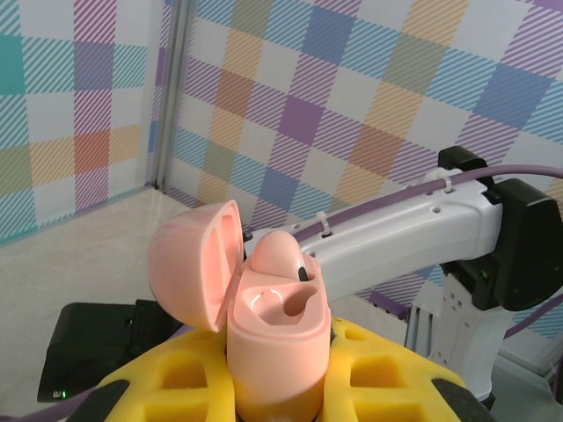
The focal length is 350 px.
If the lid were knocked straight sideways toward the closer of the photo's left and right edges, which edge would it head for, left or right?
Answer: Left
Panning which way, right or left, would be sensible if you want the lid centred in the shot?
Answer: Left
